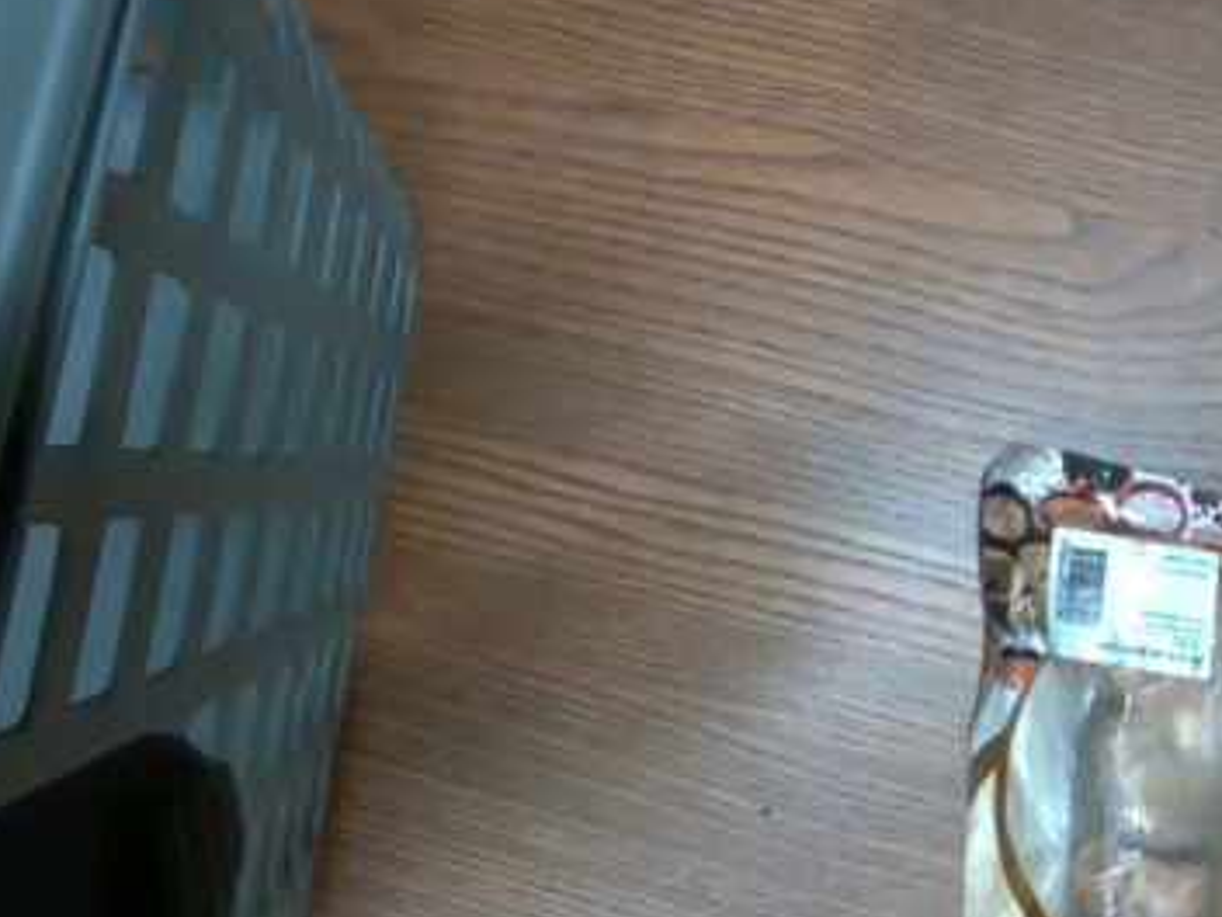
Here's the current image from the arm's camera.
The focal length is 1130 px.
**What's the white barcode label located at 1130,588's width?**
It's about 1.8 inches across.

